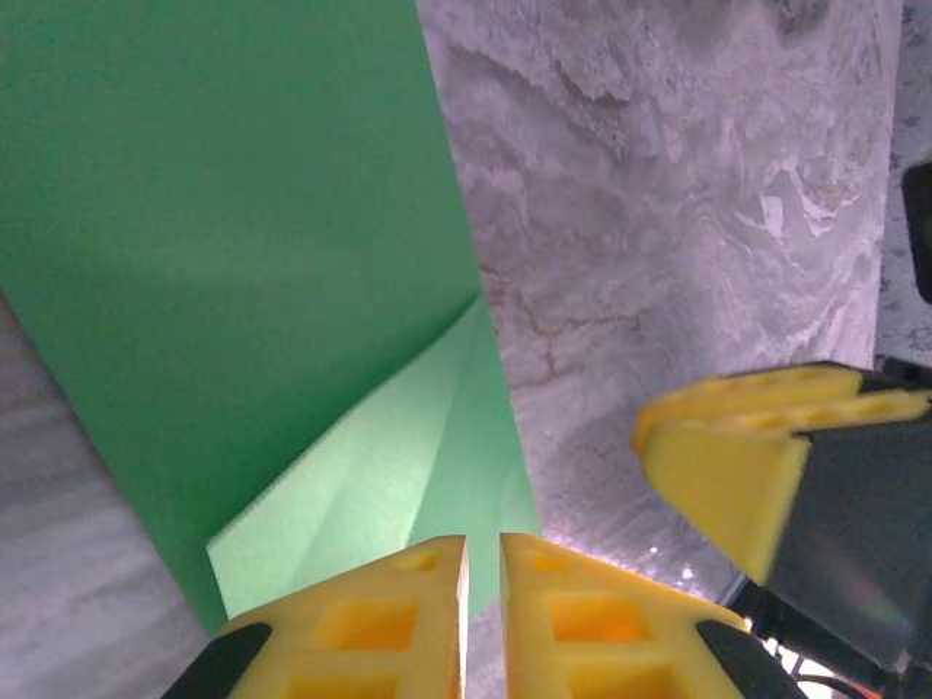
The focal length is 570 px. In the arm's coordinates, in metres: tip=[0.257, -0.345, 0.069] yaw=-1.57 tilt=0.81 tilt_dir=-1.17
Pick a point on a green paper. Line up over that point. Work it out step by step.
Green paper: at (423, 462)
Where the gripper would land: (316, 475)
Offset right in the picture ~ 0.031 m
Offset up in the picture ~ -0.005 m, ignoring height (the point only appears above the landing spot because of the viewpoint)
Picture right, in the arm's axes = (cos(yaw), sin(yaw)) = (cos(-1.57), sin(-1.57)) = (0.001, -1.000)
Picture up, in the arm's axes = (-sin(yaw), cos(yaw)) = (1.000, 0.001)
Move = offset right * picture right + offset up * picture up = 0.031 * (0.001, -1.000) + (-0.005) * (1.000, 0.001) = (-0.005, -0.031) m
Goal = tip + move = (0.257, -0.345) + (-0.005, -0.031) = (0.252, -0.376) m
Distance to move = sqrt((-0.005)**2 + (-0.031)**2) = 0.031 m
Lined up before the move (within 0.02 m)? 0.031 >= 0.02, so no
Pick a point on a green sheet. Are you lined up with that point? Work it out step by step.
Green sheet: at (235, 232)
Where the gripper would land: (316, 475)
Offset right in the picture ~ -0.016 m
Offset up in the picture ~ 0.054 m
Picture right, in the arm's axes = (cos(yaw), sin(yaw)) = (cos(-1.57), sin(-1.57)) = (0.001, -1.000)
Picture up, in the arm's axes = (-sin(yaw), cos(yaw)) = (1.000, 0.001)
Move = offset right * picture right + offset up * picture up = -0.016 * (0.001, -1.000) + 0.054 * (1.000, 0.001) = (0.054, 0.016) m
Goal = tip + move = (0.257, -0.345) + (0.054, 0.016) = (0.311, -0.329) m
Distance to move = sqrt(0.054**2 + 0.016**2) = 0.056 m
Lined up (within 0.02 m)? 0.056 >= 0.02, so no
